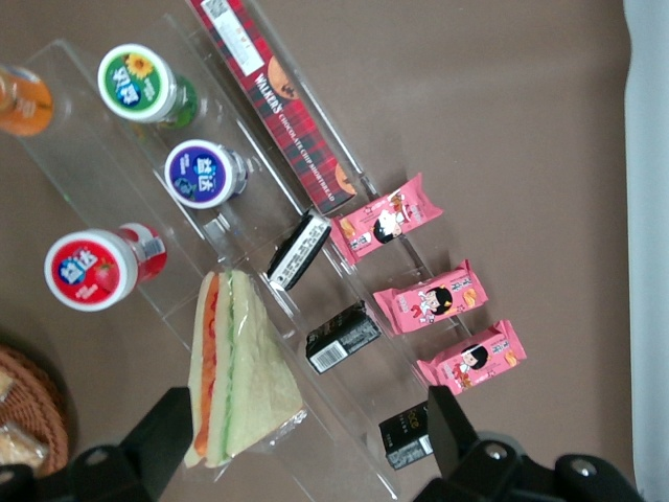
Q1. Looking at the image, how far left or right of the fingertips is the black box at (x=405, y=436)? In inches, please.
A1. It comes to 3.0in to the right.

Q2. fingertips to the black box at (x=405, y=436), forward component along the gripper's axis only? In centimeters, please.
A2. About 23.9cm.

